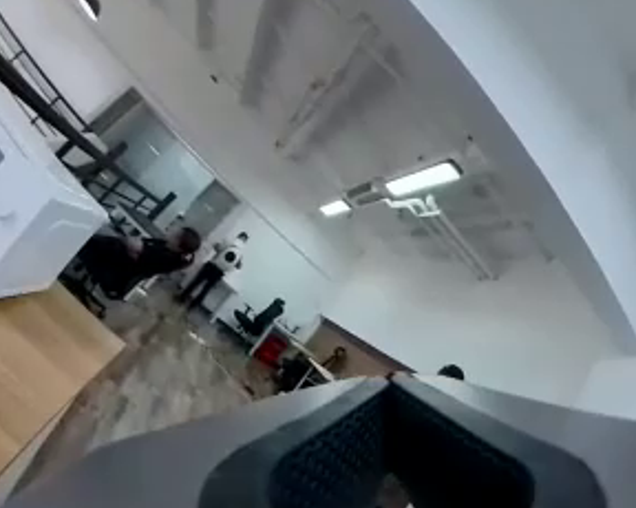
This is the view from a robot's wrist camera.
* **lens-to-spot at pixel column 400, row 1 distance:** 3.2 feet.
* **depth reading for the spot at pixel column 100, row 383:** 6.4 feet.
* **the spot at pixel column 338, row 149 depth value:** 16.7 feet.
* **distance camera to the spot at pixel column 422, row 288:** 15.4 feet.
